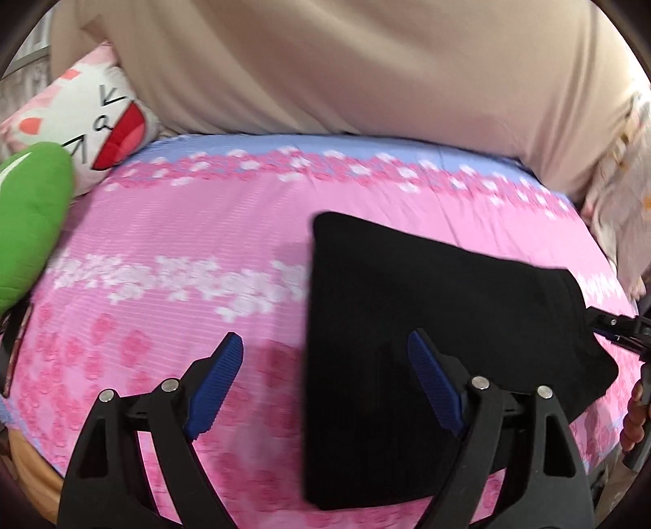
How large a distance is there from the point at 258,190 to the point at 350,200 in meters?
0.138

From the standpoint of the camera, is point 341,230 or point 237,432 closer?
point 237,432

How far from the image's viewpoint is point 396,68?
1.066 ft

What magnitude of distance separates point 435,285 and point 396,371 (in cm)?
9.4

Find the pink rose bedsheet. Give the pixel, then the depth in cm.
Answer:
(183, 228), 29.3 cm

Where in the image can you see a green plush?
[29, 220]

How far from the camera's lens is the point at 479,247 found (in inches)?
11.68

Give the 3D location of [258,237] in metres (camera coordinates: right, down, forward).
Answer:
(-0.077, -0.032, 0.286)

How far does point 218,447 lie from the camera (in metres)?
0.135

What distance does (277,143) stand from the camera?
0.486 metres

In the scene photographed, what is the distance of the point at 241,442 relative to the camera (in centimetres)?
14.1

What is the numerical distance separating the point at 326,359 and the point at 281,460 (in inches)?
3.39

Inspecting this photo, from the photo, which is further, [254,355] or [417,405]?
[254,355]

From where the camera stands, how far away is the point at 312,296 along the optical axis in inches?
8.38

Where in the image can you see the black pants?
(427, 326)

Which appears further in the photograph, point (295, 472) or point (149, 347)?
point (149, 347)

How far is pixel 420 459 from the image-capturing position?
123mm

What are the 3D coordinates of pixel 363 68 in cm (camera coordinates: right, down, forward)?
(6.8, -34.6, 33.4)

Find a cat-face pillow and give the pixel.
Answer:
[102,118]

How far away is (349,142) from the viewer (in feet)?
1.642

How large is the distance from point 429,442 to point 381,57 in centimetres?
51.4
